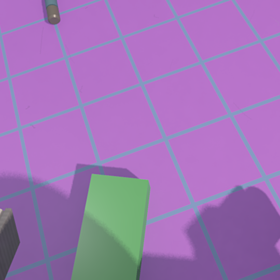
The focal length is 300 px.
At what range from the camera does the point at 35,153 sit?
157 millimetres

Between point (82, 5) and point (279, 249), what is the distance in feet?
0.57

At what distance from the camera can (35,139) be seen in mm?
160

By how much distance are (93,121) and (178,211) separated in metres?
0.06

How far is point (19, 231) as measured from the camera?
0.14m

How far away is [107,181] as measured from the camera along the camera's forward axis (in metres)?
0.13

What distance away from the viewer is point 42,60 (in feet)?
0.59

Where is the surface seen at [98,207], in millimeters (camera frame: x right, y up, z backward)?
(-17, -29, -128)

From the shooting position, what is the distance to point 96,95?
0.547 ft

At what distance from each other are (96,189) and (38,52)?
99mm

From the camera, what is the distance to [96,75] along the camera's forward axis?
0.17 m

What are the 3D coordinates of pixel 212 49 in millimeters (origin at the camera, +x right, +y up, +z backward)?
(41, 50, -170)

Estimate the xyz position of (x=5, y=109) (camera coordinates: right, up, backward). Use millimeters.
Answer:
(-75, 17, -169)

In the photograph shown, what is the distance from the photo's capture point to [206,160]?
5.75 inches

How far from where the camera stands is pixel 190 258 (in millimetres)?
130
